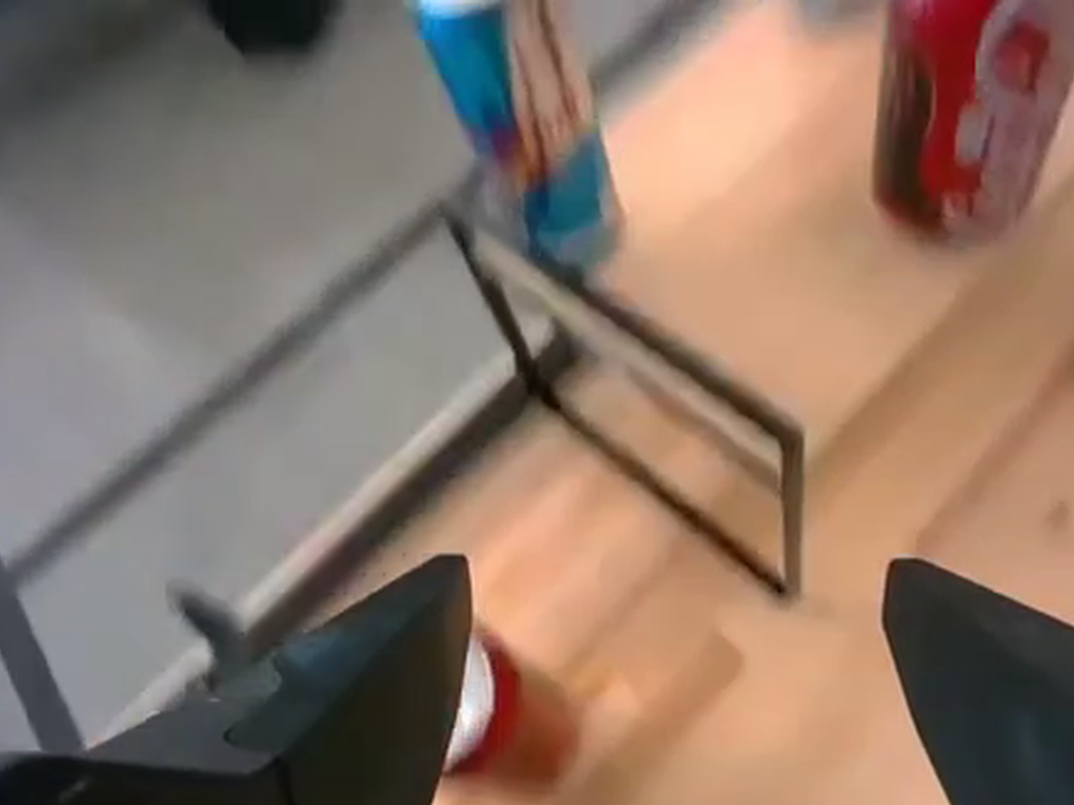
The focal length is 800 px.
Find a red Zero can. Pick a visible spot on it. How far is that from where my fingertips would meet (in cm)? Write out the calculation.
Where the fingertips would meet: pixel (681, 591), depth ≈ 11.0 cm
Red Zero can: pixel (981, 53), depth ≈ 24.2 cm
Forward = object depth − fingertip depth = 24.2 − 11.0 = 13.2 cm
Right of the fingertips ≈ 10.4 cm
Down from the fingertips ≈ -14.1 cm
Straight-line distance = √(forward² + right² + down²) = √(13.2² + 10.4² + (-14.1)²) = 21.9 cm
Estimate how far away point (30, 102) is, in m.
2.38
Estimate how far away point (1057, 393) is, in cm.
43.2
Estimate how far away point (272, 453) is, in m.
1.61
